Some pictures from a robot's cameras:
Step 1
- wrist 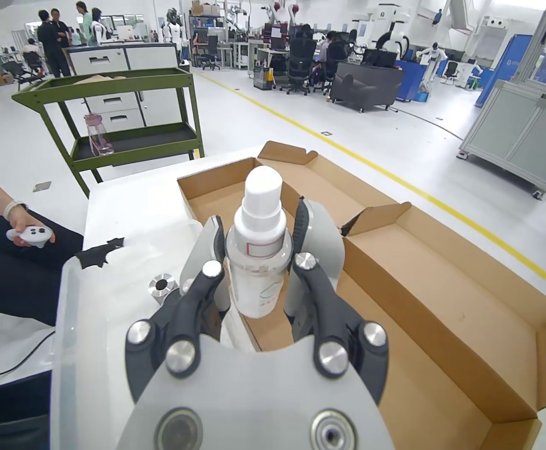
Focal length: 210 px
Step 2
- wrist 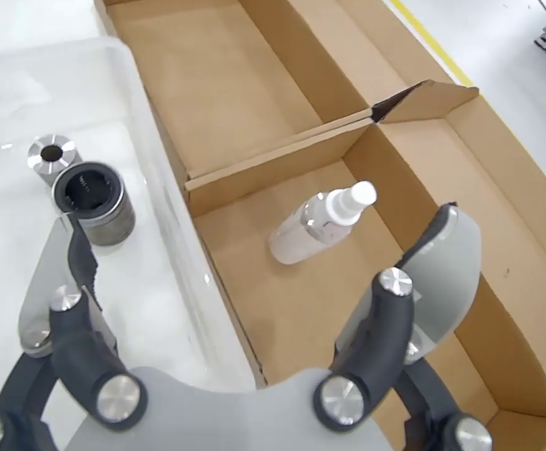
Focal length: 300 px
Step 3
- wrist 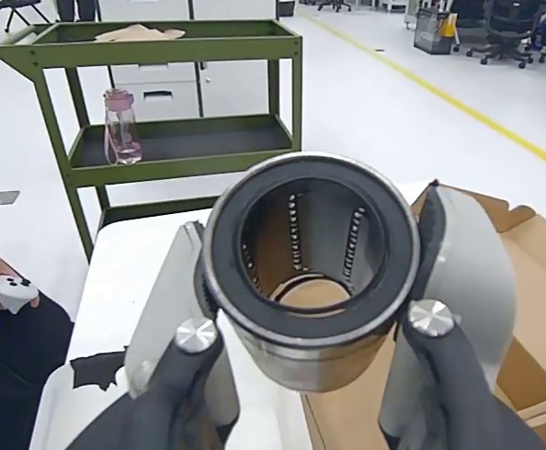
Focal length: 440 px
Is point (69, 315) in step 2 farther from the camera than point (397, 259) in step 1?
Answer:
no
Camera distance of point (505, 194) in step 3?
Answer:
approximately 74.3in
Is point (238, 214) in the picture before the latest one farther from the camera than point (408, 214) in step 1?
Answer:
no
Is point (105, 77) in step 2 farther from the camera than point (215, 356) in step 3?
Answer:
yes
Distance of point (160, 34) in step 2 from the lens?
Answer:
approximately 13.9in
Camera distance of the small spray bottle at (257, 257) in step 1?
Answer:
approximately 4.0in
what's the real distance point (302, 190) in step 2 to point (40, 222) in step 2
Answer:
approximately 10.4in
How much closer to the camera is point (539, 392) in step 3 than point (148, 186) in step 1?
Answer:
7.9in
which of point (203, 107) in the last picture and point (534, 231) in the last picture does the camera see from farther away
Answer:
point (203, 107) in the last picture
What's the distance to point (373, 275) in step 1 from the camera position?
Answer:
approximately 12.9in
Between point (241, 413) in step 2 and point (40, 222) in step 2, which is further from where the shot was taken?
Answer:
point (40, 222) in step 2
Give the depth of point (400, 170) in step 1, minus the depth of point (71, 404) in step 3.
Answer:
56.7in
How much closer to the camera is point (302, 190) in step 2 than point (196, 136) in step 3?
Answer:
45.2in
